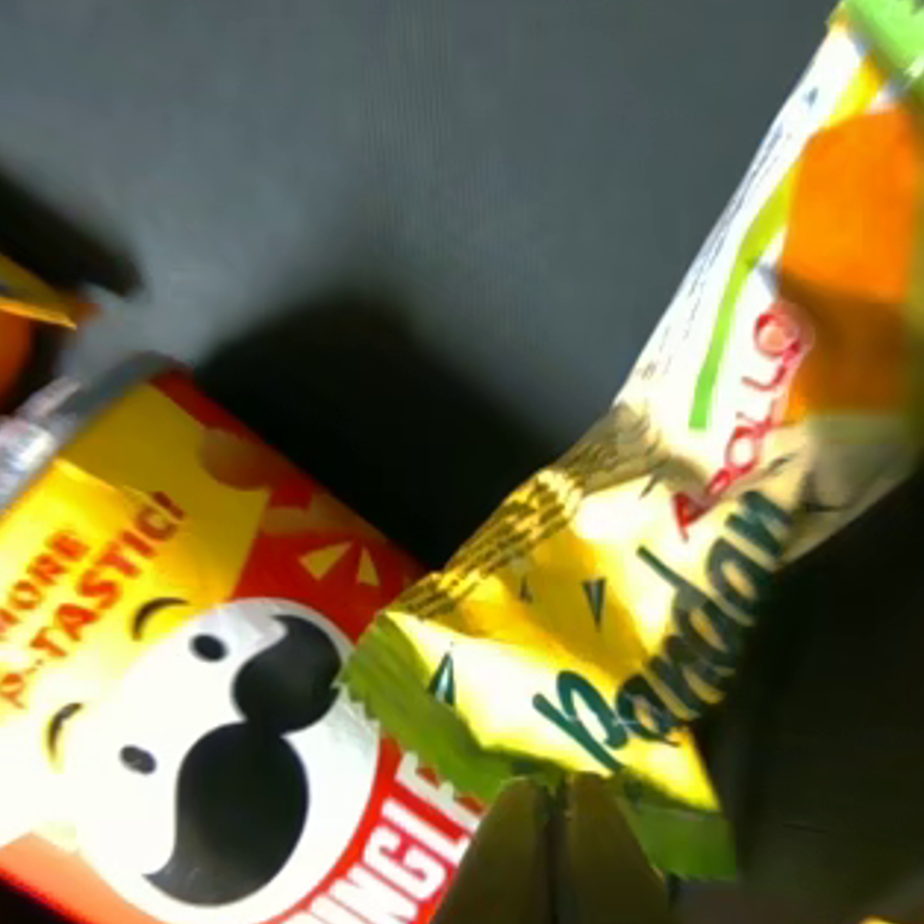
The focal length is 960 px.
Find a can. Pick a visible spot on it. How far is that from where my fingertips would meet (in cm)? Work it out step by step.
Where the fingertips would meet: at (536, 849), depth ≈ 9.5 cm
Can: at (66, 693), depth ≈ 10.3 cm
Ahead = object depth - fingertip depth = 10.3 - 9.5 = 0.8 cm
Right of the fingertips ≈ -5.1 cm
Down from the fingertips ≈ -1.4 cm
Straight-line distance = √(ahead² + right² + down²) = √(0.8² + (-5.1)² + (-1.4)²) = 5.3 cm
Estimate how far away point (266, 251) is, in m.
0.154
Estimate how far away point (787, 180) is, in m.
0.123
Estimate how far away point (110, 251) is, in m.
0.155
